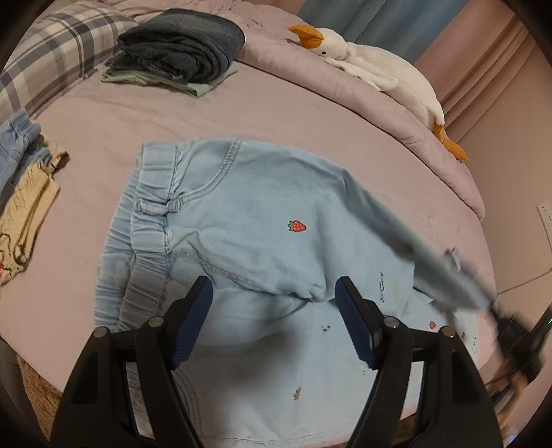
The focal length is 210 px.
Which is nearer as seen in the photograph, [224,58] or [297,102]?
[224,58]

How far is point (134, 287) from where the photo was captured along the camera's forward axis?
0.133 meters

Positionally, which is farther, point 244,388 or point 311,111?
point 311,111

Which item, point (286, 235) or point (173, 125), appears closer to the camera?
point (286, 235)

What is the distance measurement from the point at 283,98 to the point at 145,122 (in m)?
0.288

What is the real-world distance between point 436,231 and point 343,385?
41.5 cm

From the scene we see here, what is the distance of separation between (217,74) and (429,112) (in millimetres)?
788

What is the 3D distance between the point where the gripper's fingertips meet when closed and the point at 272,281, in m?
0.048

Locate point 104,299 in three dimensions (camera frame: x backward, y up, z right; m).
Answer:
(-0.116, -0.056, -0.131)

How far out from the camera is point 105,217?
0.531ft

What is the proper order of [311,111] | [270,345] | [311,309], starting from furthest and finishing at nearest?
1. [311,111]
2. [311,309]
3. [270,345]

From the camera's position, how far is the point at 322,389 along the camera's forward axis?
0.162 metres

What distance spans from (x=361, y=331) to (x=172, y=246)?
149mm

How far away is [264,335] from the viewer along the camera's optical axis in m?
0.167

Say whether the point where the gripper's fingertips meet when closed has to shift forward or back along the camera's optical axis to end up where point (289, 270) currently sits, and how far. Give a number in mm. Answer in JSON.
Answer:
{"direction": "forward", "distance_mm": 50}

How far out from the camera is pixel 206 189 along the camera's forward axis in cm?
16.9

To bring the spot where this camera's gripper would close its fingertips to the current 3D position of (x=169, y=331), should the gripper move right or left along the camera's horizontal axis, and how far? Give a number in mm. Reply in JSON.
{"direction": "left", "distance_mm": 40}

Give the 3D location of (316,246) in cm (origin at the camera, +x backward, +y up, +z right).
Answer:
(-18.5, -1.9, 3.6)

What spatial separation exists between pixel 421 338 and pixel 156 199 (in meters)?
0.191

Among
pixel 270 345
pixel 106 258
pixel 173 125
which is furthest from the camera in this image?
pixel 173 125

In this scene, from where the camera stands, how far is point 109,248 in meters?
0.128

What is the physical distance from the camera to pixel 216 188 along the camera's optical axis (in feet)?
0.563

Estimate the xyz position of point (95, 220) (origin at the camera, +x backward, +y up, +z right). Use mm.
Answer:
(-156, 5, -179)

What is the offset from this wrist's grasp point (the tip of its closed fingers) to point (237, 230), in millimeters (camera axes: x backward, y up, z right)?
(-44, 31, -32)

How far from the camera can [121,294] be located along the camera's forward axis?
127mm

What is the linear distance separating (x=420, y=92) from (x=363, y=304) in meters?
0.866

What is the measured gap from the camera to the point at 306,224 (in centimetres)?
18.5
